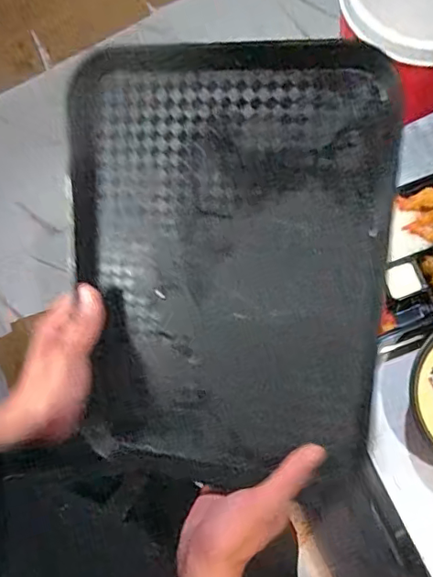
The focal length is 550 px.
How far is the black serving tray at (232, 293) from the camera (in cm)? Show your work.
Endpoints: (235, 40), (232, 491)
Physical span ≈ 36.3 cm
Apparent span = sqrt((235 - 232)^2 + (491 - 40)^2) = 451 px
Distance = focal length * physical span / apparent span = 550 * 36.3 / 451 = 44.3 cm
